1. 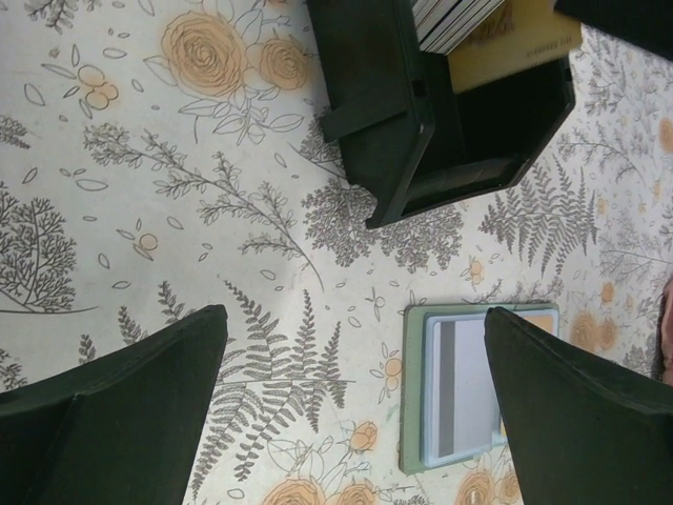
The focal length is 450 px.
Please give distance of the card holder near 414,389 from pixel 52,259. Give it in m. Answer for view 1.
approx. 0.205 m
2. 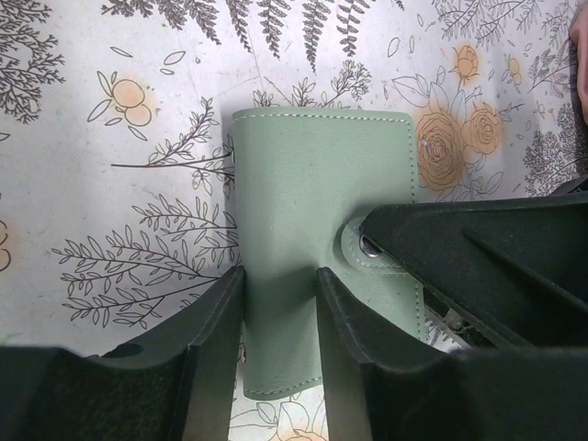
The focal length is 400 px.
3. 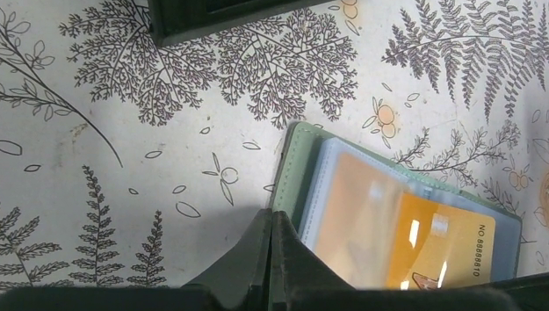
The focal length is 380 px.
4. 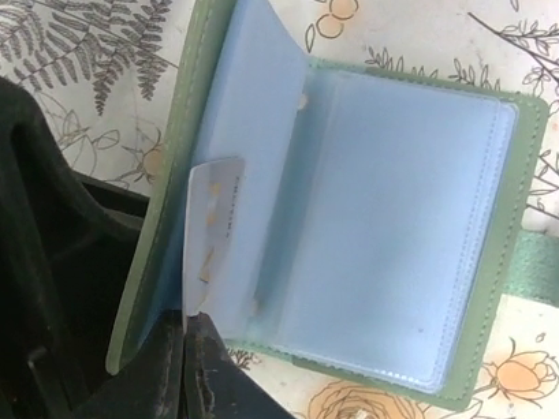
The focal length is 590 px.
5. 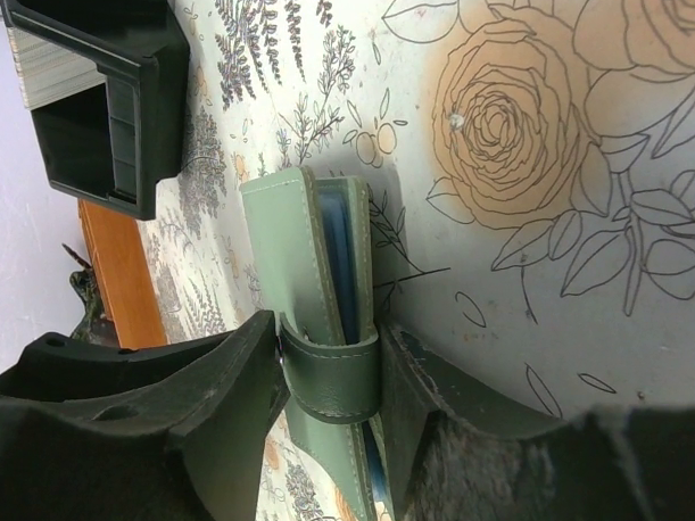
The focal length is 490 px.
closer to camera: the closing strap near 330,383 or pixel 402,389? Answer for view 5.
pixel 402,389
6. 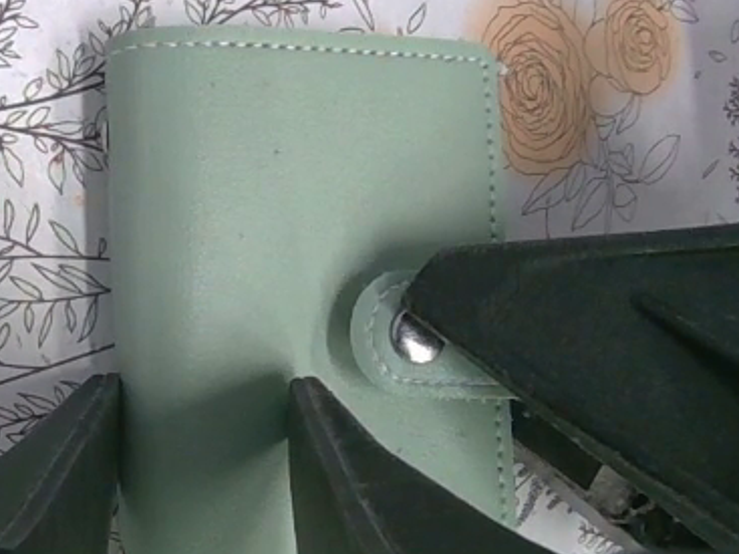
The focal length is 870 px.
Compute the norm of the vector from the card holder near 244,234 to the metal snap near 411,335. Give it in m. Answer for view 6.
approx. 0.034 m
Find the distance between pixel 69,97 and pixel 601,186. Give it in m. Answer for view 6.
approx. 0.138 m
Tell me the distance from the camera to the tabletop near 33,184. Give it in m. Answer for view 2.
approx. 0.119 m
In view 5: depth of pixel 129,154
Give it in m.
approx. 0.271 m
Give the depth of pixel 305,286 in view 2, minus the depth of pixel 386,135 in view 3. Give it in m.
-0.036 m
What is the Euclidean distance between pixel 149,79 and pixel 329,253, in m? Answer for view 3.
approx. 0.097 m
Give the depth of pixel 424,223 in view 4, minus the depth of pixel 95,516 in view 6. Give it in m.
0.084 m
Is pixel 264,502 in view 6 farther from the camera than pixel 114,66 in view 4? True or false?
false
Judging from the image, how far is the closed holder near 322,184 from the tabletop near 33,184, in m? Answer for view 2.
approx. 0.095 m
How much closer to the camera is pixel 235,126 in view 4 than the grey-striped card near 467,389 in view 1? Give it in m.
0.136 m
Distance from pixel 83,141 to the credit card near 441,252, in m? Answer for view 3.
approx. 0.159 m
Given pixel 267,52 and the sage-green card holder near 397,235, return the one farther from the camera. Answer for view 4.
the sage-green card holder near 397,235
